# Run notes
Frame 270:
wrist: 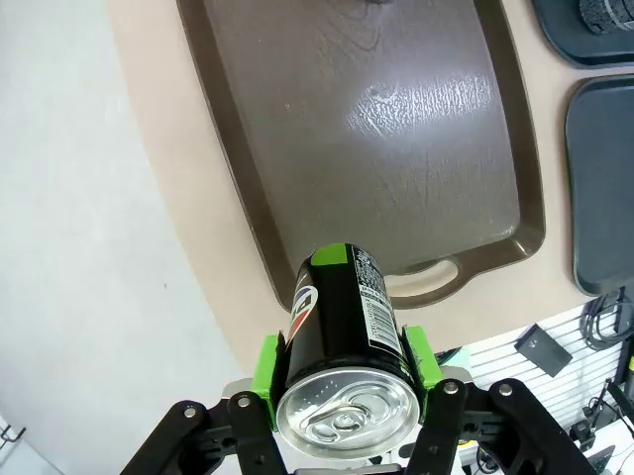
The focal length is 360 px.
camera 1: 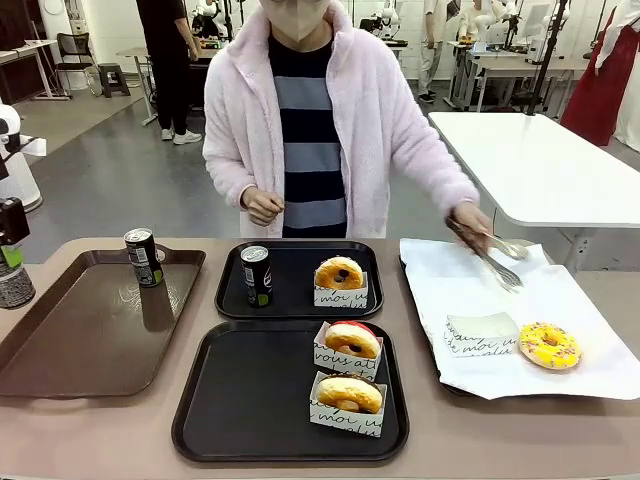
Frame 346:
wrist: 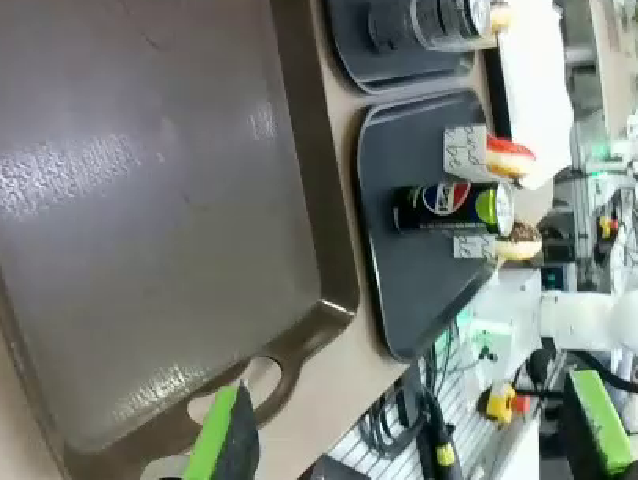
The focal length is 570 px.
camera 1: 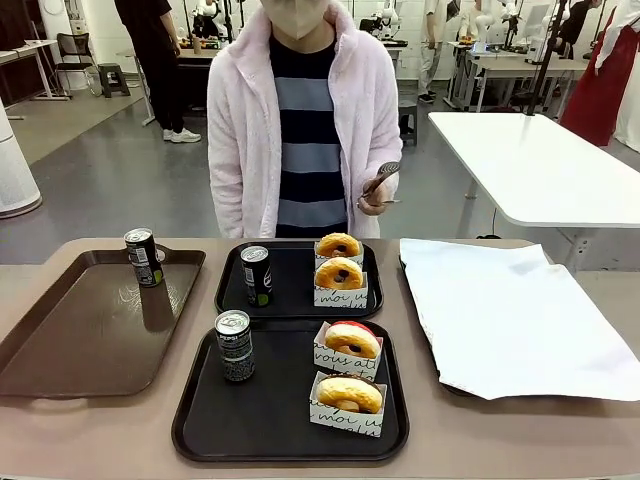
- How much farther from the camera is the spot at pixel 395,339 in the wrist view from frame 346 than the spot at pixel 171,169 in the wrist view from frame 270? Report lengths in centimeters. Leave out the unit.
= 22.2
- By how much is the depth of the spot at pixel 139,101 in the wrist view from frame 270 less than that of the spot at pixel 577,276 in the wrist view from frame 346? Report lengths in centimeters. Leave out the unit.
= 229.3
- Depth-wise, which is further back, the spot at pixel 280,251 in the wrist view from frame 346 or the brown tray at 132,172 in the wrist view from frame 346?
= spot at pixel 280,251 in the wrist view from frame 346
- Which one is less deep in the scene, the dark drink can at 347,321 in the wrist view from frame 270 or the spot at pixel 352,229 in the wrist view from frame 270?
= dark drink can at 347,321 in the wrist view from frame 270
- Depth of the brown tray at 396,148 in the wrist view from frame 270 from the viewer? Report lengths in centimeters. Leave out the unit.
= 32.5
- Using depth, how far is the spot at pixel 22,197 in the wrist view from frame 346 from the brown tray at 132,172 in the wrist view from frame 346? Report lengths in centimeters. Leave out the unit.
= 7.2
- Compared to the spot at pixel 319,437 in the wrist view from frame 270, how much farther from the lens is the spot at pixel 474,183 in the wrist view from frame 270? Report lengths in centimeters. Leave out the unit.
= 21.9
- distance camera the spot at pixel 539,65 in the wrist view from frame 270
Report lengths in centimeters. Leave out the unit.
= 28.4
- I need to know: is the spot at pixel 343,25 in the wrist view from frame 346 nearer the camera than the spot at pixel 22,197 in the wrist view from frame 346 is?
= No.
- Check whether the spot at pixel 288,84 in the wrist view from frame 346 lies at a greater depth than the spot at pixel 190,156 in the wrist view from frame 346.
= Yes.
